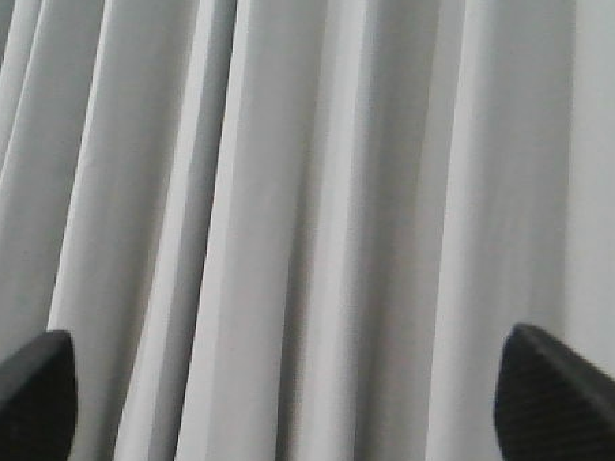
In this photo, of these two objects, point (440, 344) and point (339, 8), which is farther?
point (339, 8)

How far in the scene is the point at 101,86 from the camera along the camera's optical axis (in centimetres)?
71.3

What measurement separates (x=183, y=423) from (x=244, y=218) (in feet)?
0.661

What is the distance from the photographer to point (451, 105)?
2.026 feet

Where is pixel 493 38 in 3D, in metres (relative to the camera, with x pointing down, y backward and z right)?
(-0.171, -0.588, 0.165)

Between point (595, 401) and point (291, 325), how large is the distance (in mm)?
580

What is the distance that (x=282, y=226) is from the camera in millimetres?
663

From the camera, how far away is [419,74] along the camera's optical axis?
2.138 feet

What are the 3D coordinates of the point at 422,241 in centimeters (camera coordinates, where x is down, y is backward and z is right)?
(1.0, -62.3, 10.7)

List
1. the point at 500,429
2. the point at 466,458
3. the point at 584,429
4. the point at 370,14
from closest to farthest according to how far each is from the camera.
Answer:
the point at 584,429
the point at 500,429
the point at 466,458
the point at 370,14

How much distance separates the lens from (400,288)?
631 millimetres

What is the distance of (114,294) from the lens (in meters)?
0.718

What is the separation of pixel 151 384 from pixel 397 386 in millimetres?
236

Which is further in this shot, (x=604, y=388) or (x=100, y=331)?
(x=100, y=331)

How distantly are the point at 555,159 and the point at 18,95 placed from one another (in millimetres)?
583

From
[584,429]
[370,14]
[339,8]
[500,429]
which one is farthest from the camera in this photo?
[339,8]

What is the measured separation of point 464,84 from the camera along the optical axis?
1.915ft

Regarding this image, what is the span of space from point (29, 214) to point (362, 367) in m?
0.411

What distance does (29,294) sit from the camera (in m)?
0.746

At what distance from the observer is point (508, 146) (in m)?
0.585

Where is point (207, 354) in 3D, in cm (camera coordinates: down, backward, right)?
(11.5, -63.0, -9.4)

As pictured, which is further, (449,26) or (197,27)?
(197,27)
